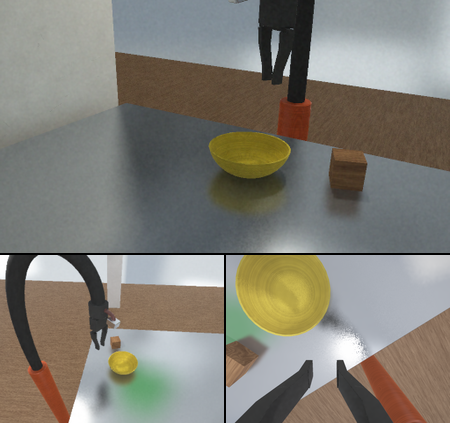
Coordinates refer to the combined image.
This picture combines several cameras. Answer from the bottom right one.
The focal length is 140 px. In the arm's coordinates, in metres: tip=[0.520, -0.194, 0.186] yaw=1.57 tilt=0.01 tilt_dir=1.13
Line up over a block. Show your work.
Block: at (238, 361)
Going straight down, the gripper lands at: (328, 337)
Gap right in the image ≈ -0.159 m
Gap up in the image ≈ -0.032 m
Image right, in the arm's axes = (cos(yaw), sin(yaw)) = (cos(1.57), sin(1.57)) = (0.001, 1.000)
Image up, in the arm's axes = (-sin(yaw), cos(yaw)) = (-1.000, 0.001)
Move = gap right × image right + gap up × image up = -0.159 × (0.001, 1.000) + (-0.032) × (-1.000, 0.001) = (0.032, -0.159) m
Target = tip + move = (0.520, -0.194) + (0.032, -0.159) = (0.552, -0.353) m
Length of the move = √(0.032² + (-0.159)²) = 0.162 m
Lined up to begin with (within 0.02 m)? 0.162 ≥ 0.02, so no
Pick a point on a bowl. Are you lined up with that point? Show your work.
Bowl: at (283, 292)
Going straight down, the gripper lands at: (328, 337)
Gap right in the image ≈ -0.084 m
Gap up in the image ≈ 0.090 m
Image right, in the arm's axes = (cos(yaw), sin(yaw)) = (cos(1.57), sin(1.57)) = (0.001, 1.000)
Image up, in the arm's axes = (-sin(yaw), cos(yaw)) = (-1.000, 0.001)
Move = gap right × image right + gap up × image up = -0.084 × (0.001, 1.000) + 0.090 × (-1.000, 0.001) = (-0.090, -0.084) m
Target = tip + move = (0.520, -0.194) + (-0.090, -0.084) = (0.430, -0.278) m
Length of the move = √((-0.090)² + (-0.084)²) = 0.123 m
Lined up (within 0.02 m)? 0.123 ≥ 0.02, so no
